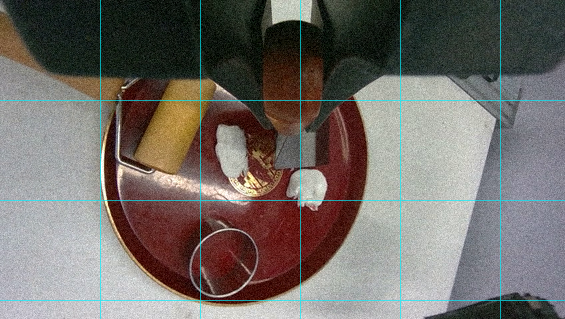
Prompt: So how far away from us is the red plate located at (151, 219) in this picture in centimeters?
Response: 28.0 cm.

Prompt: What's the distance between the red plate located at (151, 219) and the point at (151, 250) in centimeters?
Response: 3.1 cm.

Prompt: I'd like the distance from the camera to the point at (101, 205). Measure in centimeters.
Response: 26.4 cm.

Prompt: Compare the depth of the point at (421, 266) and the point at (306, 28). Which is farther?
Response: The point at (421, 266).

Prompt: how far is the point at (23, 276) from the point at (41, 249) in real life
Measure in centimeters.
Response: 2.4 cm.

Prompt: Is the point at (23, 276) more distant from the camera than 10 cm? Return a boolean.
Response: True

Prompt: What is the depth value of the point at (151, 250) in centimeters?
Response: 28.0 cm.

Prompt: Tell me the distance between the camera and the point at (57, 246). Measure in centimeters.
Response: 25.0 cm.

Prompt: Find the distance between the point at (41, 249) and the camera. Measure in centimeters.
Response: 24.5 cm.

